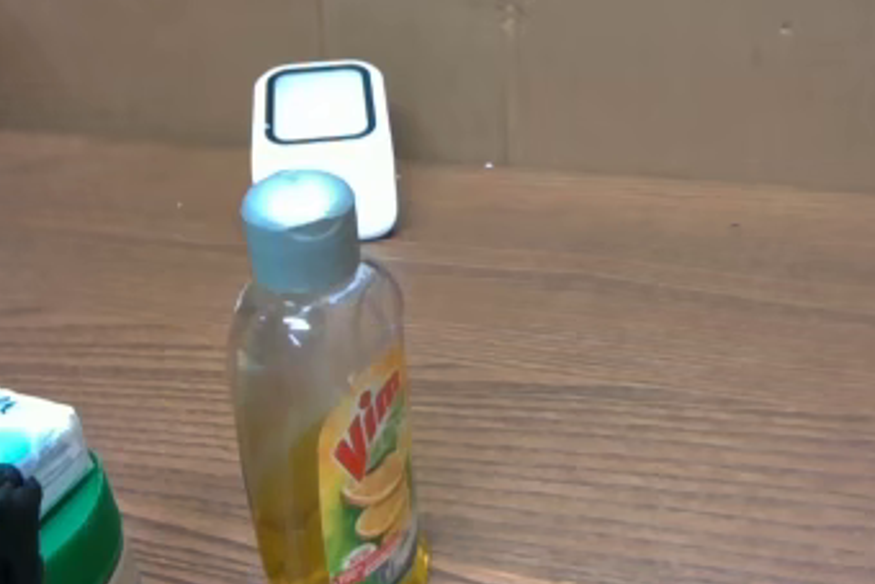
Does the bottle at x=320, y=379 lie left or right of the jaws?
left

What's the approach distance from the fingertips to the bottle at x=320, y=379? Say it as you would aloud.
one hundred twenty millimetres

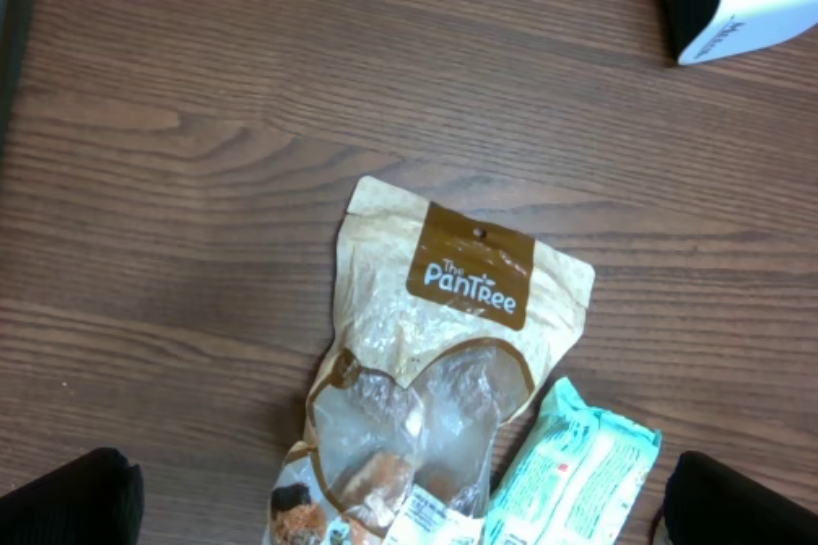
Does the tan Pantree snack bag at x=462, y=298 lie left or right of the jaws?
right

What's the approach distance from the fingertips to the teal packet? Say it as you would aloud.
one hundred fifty-four millimetres

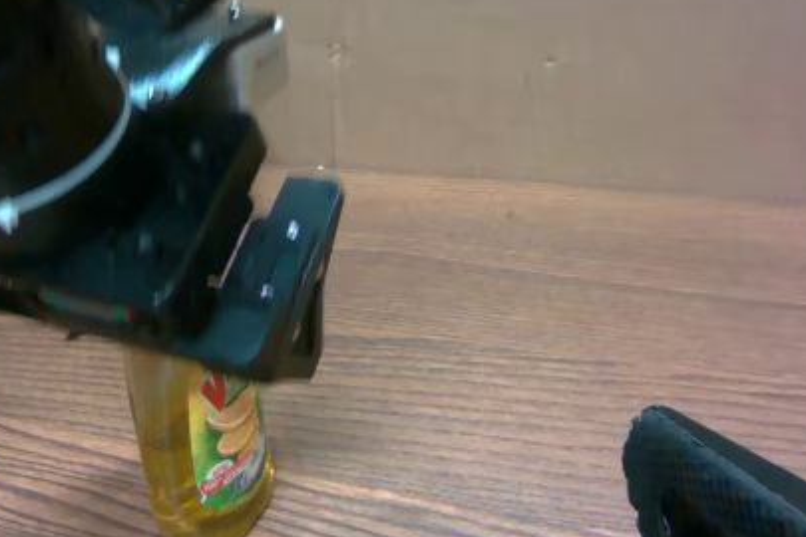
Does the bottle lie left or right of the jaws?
left

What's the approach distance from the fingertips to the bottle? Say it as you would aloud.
one hundred eighteen millimetres

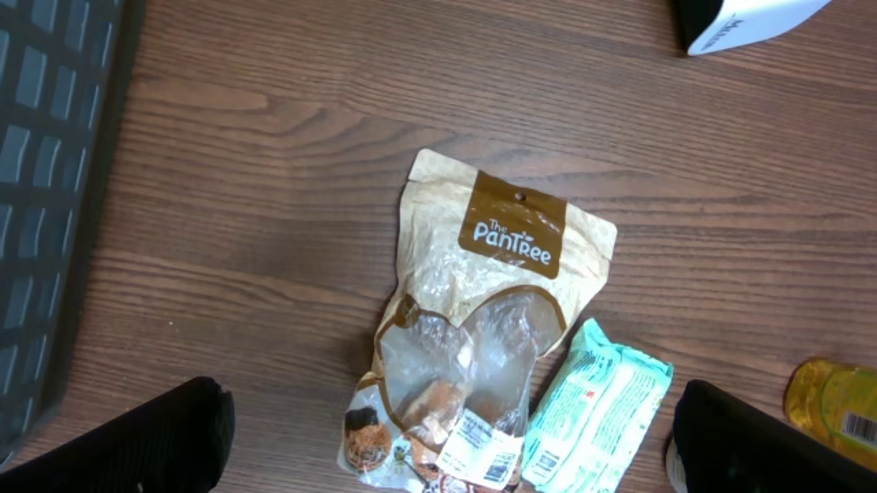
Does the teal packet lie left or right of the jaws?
right

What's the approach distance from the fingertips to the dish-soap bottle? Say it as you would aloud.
one hundred sixty-six millimetres

